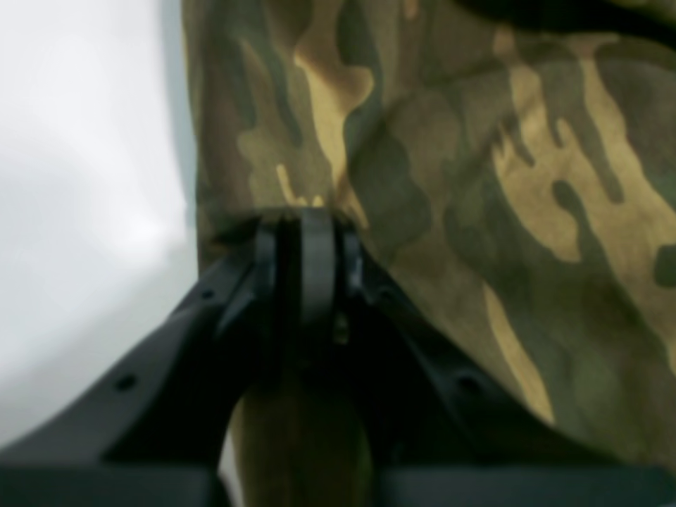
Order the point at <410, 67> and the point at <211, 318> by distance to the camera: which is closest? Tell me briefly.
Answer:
Closer: the point at <211, 318>
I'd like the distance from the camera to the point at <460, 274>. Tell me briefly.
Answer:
0.131 meters.
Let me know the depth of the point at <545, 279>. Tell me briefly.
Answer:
0.136 meters from the camera.
